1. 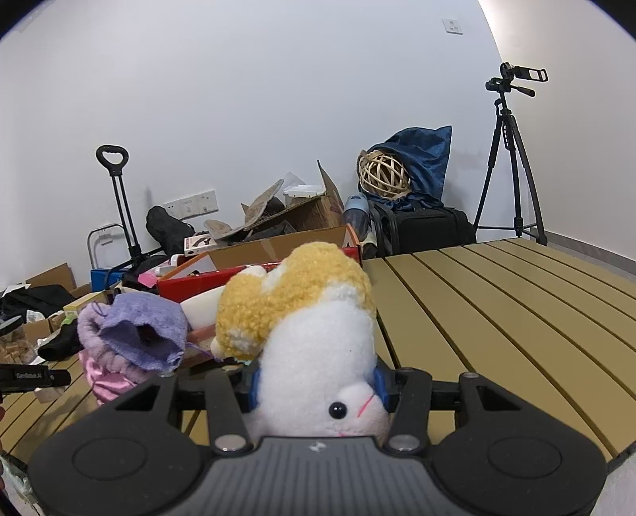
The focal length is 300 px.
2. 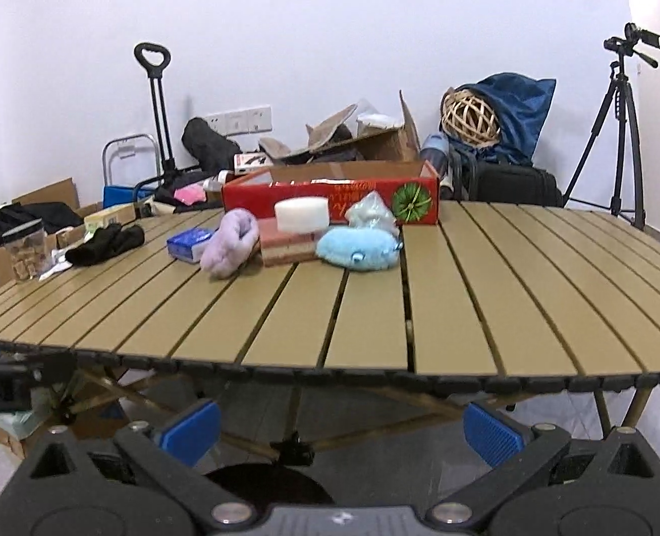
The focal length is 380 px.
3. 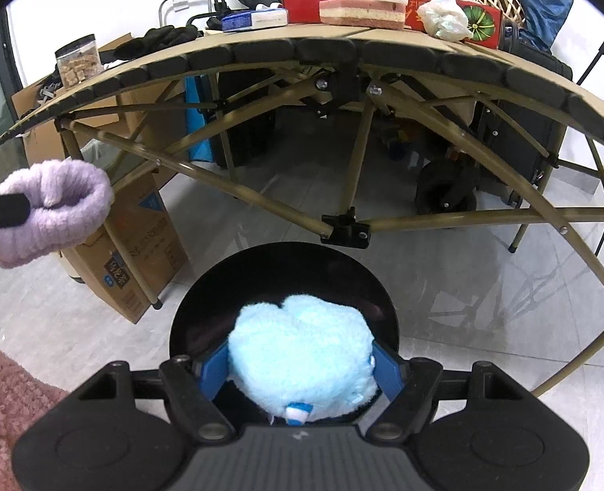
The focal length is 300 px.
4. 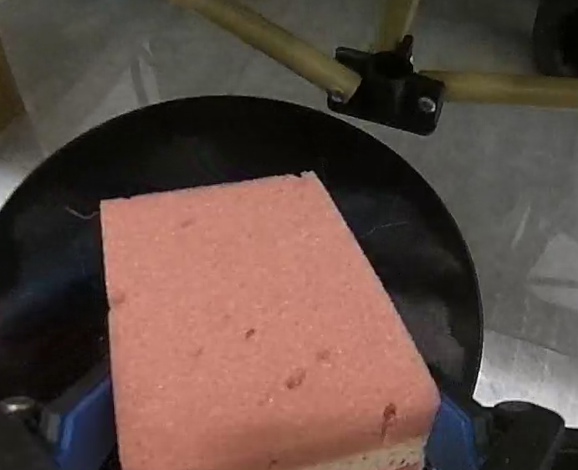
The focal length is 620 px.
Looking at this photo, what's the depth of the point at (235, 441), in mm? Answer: 109 millimeters.
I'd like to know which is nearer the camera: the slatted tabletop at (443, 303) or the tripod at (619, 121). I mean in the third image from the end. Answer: The slatted tabletop.
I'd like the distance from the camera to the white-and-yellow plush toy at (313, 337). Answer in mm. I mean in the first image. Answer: 107 millimeters.
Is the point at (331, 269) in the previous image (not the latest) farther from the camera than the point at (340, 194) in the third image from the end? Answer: No.
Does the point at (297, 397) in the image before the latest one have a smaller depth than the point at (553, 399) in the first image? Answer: Yes.
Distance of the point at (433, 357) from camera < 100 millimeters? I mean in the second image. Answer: No.
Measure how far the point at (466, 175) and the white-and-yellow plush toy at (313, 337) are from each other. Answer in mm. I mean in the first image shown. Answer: 1286 millimeters.
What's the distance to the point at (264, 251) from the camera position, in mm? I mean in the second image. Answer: 411 millimeters.
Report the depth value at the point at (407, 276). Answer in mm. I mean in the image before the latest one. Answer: 637 millimeters.
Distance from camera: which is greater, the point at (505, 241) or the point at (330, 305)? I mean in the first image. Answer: The point at (505, 241).
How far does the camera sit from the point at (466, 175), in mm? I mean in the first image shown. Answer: 1105 millimeters.
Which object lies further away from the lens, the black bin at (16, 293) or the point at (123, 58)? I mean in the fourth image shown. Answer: The point at (123, 58).
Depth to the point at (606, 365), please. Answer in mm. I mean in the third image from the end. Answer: 206 millimeters.
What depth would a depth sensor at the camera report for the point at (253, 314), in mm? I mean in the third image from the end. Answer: 317 millimeters.
